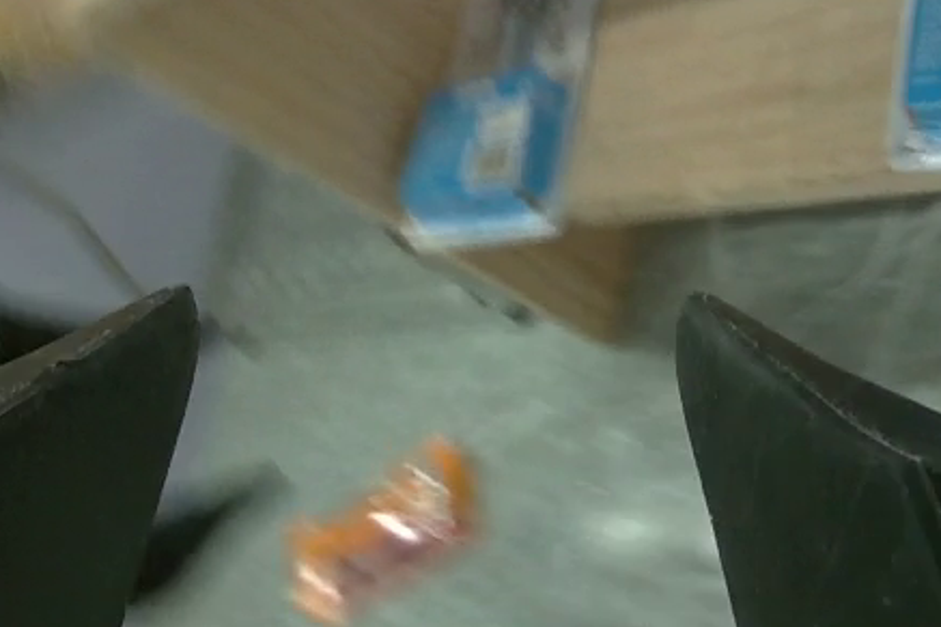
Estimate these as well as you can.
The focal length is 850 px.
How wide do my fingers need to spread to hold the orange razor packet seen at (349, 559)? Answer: 2.8 in
